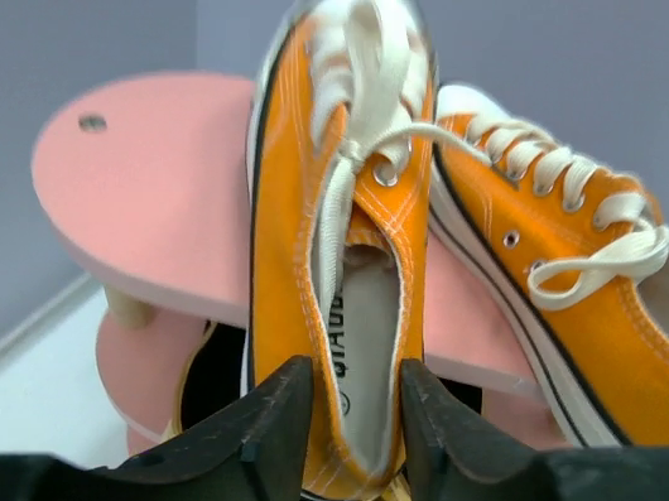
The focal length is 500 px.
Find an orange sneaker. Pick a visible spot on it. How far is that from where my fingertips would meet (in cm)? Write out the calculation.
Where the fingertips would meet: pixel (355, 363), depth ≈ 14.9 cm
Orange sneaker: pixel (568, 240), depth ≈ 19.8 cm
Forward = object depth - fingertip depth = 19.8 - 14.9 = 4.9 cm
Right of the fingertips ≈ 8.4 cm
Down from the fingertips ≈ -4.4 cm
Total distance = sqrt(forward^2 + right^2 + down^2) = sqrt(4.9^2 + 8.4^2 + (-4.4)^2) = 10.7 cm
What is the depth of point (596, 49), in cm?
44.8
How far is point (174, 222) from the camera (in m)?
0.222
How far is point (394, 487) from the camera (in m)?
0.251
